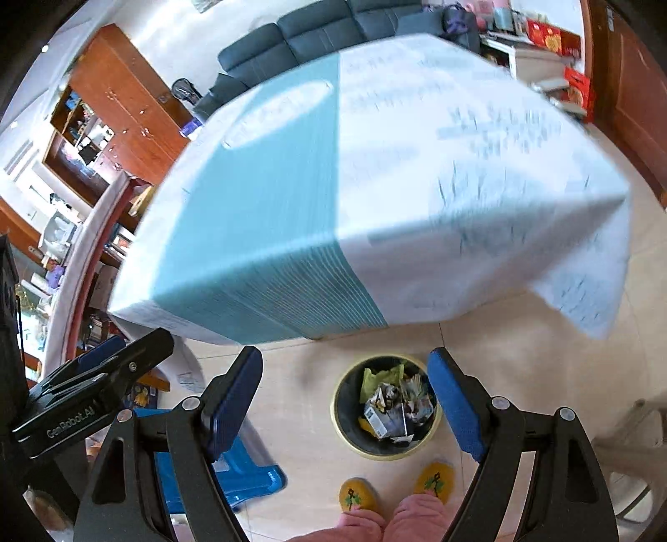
Measured from the camera, the closer of the spot at pixel [386, 96] and the spot at pixel [407, 267] is the spot at pixel [407, 267].
Measured from the camera, the closer of the spot at pixel [406, 193] and the spot at pixel [243, 77] is the spot at pixel [406, 193].
Between the spot at pixel [154, 309] and the spot at pixel [311, 352], the more distant from the lens is the spot at pixel [311, 352].
